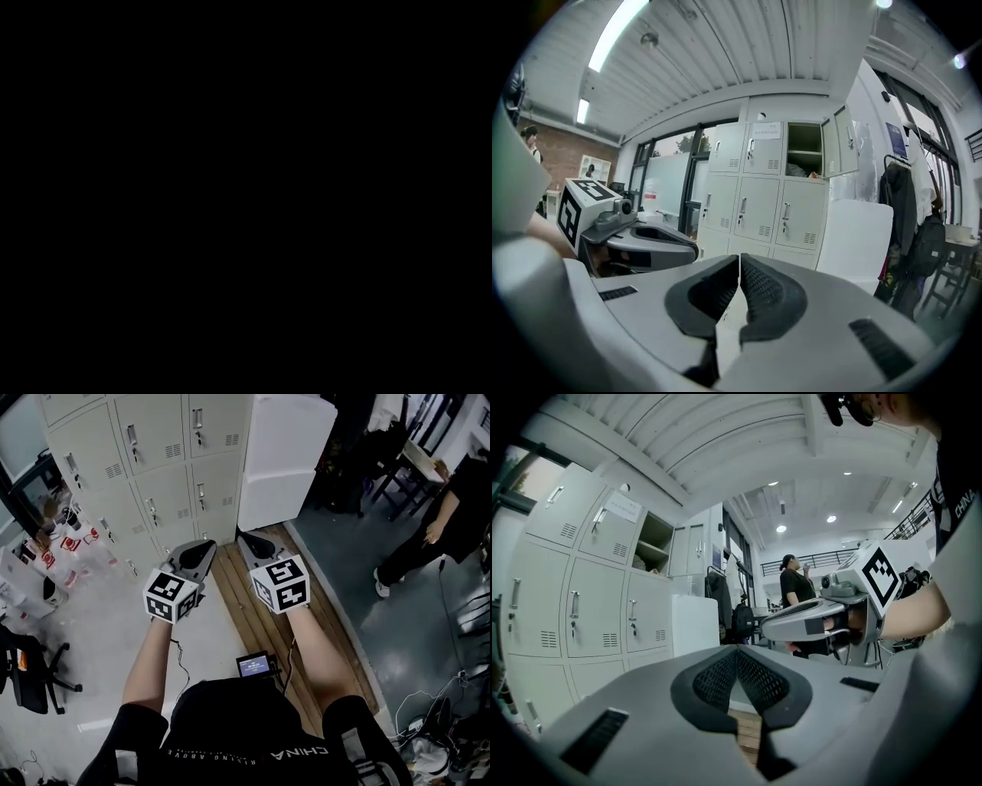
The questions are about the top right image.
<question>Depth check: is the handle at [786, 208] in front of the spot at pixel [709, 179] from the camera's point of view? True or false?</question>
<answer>true</answer>
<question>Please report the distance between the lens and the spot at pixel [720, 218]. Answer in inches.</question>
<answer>32.8 in</answer>
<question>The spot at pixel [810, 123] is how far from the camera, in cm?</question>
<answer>66.9 cm</answer>
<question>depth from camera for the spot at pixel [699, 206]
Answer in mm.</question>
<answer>1885 mm</answer>
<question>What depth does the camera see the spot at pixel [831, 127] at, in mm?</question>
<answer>544 mm</answer>
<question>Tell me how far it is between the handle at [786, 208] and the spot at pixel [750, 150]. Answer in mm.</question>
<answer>470 mm</answer>
